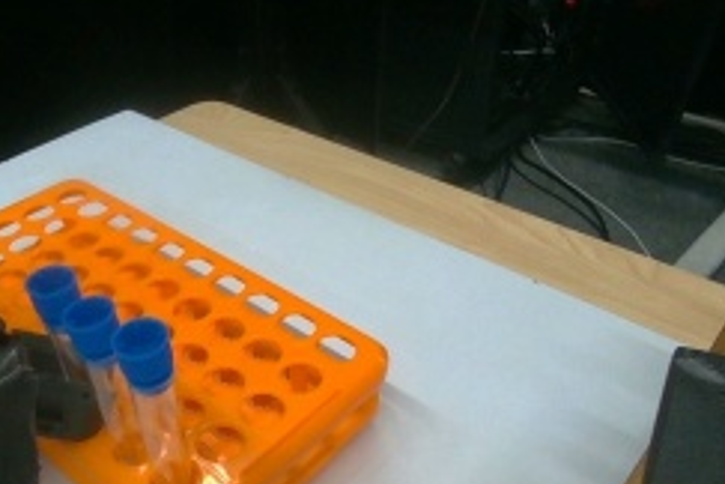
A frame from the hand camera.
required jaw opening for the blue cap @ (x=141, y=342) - 1.4 centimeters
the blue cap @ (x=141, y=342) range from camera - 18.5 centimeters
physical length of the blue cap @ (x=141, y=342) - 2.0 centimeters
